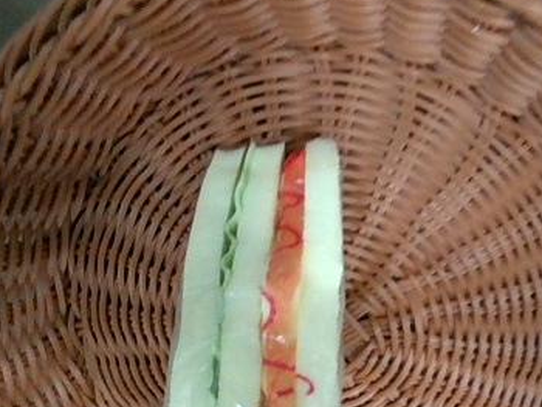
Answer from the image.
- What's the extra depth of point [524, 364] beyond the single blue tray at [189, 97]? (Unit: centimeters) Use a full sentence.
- I'd need a view that shows the single blue tray, and this one doesn't.
